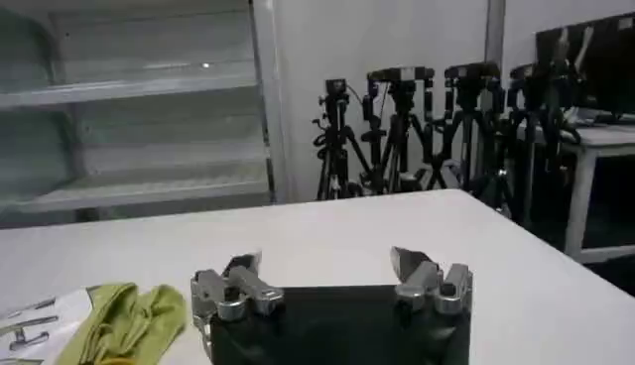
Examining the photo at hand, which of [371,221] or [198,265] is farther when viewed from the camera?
[371,221]

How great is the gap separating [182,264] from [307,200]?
1243 mm

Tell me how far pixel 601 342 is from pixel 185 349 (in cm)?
39.8

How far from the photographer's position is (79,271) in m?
0.512

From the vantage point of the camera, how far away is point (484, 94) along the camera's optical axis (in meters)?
1.304

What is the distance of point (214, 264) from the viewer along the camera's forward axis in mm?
498

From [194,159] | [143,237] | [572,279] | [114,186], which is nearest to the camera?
[572,279]

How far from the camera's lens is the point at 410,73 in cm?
125.1

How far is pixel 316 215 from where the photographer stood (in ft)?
2.168

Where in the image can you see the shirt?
(124, 318)

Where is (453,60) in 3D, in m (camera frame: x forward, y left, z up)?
(1.668, -0.676, 0.652)

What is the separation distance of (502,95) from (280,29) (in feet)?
3.340

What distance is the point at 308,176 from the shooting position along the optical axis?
5.642ft

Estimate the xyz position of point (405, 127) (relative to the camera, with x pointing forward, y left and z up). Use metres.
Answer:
(1.288, -0.329, 0.241)

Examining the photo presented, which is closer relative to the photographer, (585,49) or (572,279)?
(572,279)

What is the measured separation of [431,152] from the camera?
1.398 m

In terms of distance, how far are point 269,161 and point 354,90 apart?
0.818m

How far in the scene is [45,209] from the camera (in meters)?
1.157
